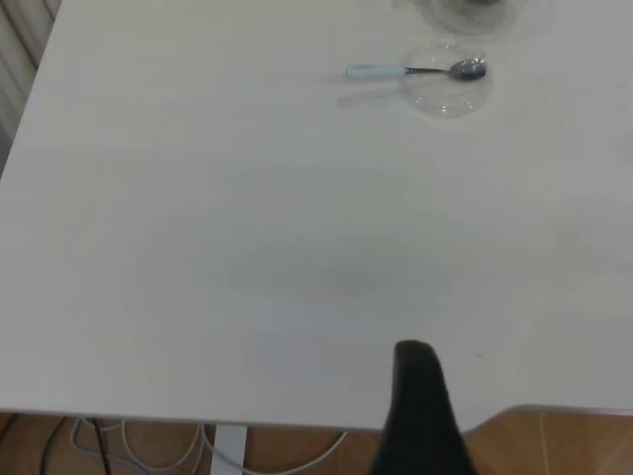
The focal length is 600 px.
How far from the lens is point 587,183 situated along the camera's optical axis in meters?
0.53

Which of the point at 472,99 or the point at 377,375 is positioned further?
the point at 472,99

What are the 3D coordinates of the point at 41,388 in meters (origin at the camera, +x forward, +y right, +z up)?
(0.452, -0.208, -0.106)

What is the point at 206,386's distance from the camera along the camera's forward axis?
45.1cm

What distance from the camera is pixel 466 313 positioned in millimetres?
475

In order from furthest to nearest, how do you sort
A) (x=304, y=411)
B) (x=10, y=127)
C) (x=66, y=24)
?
(x=10, y=127) > (x=66, y=24) > (x=304, y=411)

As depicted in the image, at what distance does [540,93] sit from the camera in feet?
1.88

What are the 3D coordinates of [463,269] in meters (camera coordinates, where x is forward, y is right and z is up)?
(0.492, 0.114, -0.020)

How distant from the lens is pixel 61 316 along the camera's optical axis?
476 millimetres

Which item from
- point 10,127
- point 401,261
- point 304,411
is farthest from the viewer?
point 10,127

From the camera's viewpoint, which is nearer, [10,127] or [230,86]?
[230,86]

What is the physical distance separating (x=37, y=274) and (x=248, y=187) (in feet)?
0.61

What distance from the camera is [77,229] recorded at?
0.51 m

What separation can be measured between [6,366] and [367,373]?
27.1cm

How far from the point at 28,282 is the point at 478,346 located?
1.175 ft

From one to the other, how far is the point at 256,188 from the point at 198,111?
0.10 meters

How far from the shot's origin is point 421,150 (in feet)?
1.79

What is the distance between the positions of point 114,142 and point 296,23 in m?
0.22

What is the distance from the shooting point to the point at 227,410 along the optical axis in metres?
0.44

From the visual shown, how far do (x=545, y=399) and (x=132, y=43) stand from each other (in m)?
0.49

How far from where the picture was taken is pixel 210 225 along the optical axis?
0.51 m

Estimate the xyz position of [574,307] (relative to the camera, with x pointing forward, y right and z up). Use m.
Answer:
(0.477, 0.196, -0.049)

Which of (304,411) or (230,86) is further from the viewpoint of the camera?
(230,86)
